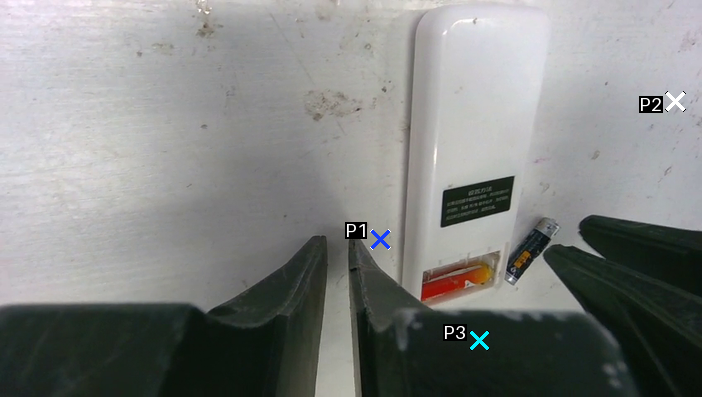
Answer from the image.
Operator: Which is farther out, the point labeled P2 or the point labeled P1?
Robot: point labeled P2
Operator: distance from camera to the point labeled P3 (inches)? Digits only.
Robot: 1.2
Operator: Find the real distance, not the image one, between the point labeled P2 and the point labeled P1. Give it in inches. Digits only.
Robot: 7.7
